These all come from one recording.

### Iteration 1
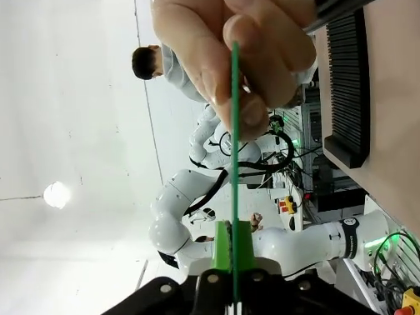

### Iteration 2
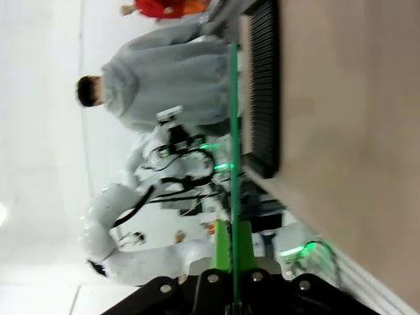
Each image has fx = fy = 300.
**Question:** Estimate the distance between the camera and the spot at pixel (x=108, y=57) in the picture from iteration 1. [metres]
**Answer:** 4.62m

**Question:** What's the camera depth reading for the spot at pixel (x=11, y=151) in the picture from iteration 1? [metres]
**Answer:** 4.98m

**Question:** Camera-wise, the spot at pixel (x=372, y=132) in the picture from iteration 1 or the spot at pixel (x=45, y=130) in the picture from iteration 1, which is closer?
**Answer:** The spot at pixel (x=372, y=132) in the picture from iteration 1

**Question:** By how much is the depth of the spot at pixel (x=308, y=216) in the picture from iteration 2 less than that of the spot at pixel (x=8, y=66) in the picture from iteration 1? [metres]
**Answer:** 3.83m

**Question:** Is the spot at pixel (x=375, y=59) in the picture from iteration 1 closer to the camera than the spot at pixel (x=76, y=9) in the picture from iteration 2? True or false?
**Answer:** True

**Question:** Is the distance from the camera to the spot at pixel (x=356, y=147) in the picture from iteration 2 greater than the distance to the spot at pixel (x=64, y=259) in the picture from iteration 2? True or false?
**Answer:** False

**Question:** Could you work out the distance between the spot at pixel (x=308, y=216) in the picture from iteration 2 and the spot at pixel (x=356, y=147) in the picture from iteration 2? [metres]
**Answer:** 0.23m

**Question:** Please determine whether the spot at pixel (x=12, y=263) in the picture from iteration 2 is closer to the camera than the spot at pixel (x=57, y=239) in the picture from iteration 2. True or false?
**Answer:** True

